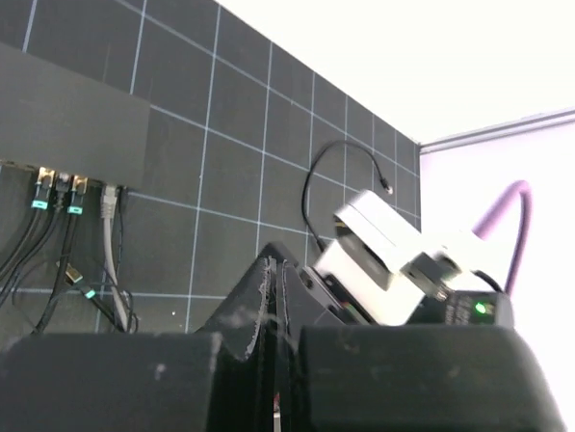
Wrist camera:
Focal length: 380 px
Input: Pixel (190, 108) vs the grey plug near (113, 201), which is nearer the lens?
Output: the grey plug near (113, 201)
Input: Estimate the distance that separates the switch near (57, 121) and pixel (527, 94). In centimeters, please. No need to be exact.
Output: 84 cm
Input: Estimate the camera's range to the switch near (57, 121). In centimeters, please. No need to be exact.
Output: 34 cm
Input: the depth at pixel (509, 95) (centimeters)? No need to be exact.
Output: 78 cm
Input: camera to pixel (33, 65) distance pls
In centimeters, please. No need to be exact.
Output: 33 cm
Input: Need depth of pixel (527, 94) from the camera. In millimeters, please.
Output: 774 mm
